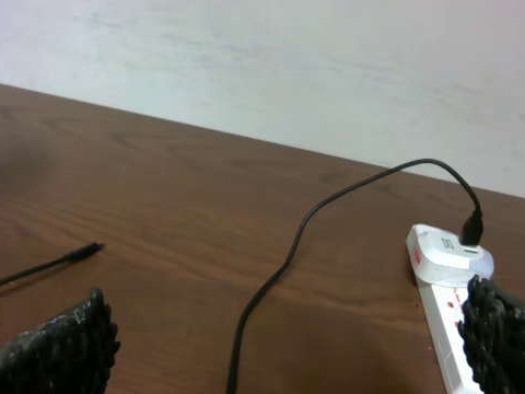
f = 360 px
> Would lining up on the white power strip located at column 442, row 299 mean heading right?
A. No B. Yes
B
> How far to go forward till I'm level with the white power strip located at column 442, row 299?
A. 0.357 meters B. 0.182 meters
B
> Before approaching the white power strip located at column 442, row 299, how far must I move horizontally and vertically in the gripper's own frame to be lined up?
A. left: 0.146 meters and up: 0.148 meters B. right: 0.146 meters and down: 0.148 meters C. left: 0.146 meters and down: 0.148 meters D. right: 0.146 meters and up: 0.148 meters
B
